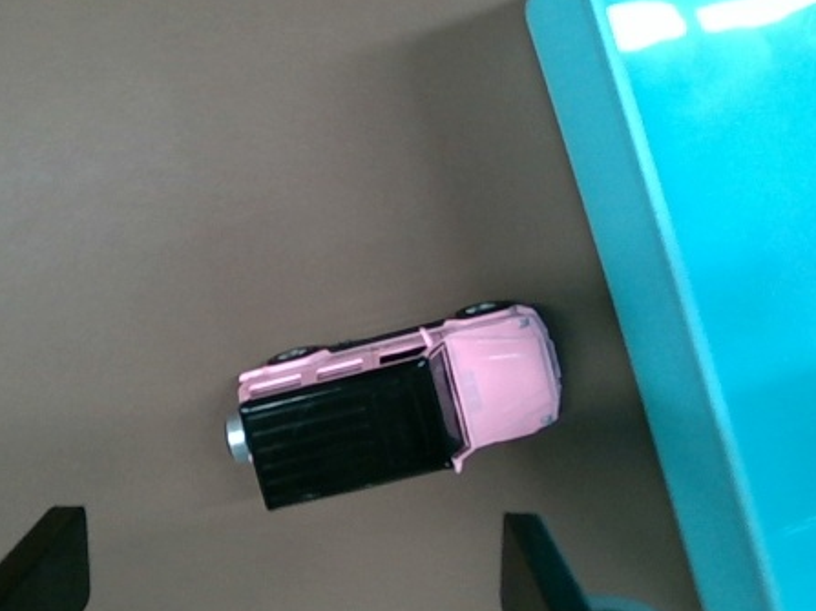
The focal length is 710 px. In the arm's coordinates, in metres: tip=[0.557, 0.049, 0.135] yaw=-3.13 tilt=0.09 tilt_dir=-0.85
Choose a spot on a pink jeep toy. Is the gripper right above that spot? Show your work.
Pink jeep toy: at (366, 413)
Going straight down, the gripper lands at: (331, 416)
Offset right in the image ~ 0.013 m
Offset up in the image ~ 0.001 m
Image right, in the arm's axes = (cos(yaw), sin(yaw)) = (cos(-3.13), sin(-3.13)) = (-1.000, -0.012)
Image up, in the arm's axes = (-sin(yaw), cos(yaw)) = (0.012, -1.000)
Move = offset right * image right + offset up * image up = 0.013 * (-1.000, -0.012) + 0.001 * (0.012, -1.000) = (-0.013, -0.001) m
New position = tip + move = (0.557, 0.049) + (-0.013, -0.001) = (0.544, 0.048) m
Distance to move = sqrt((-0.013)**2 + (-0.001)**2) = 0.013 m
Lined up (within 0.02 m)? 0.013 < 0.02, so yes
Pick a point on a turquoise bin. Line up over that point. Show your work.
Turquoise bin: at (727, 11)
Going straight down, the gripper lands at: (331, 416)
Offset right in the image ~ 0.161 m
Offset up in the image ~ 0.155 m
Image right, in the arm's axes = (cos(yaw), sin(yaw)) = (cos(-3.13), sin(-3.13)) = (-1.000, -0.012)
Image up, in the arm's axes = (-sin(yaw), cos(yaw)) = (0.012, -1.000)
Move = offset right * image right + offset up * image up = 0.161 * (-1.000, -0.012) + 0.155 * (0.012, -1.000) = (-0.159, -0.157) m
New position = tip + move = (0.557, 0.049) + (-0.159, -0.157) = (0.398, -0.108) m
Distance to move = sqrt((-0.159)**2 + (-0.157)**2) = 0.223 m
Already lined up (within 0.02 m)? 0.223 >= 0.02, so no
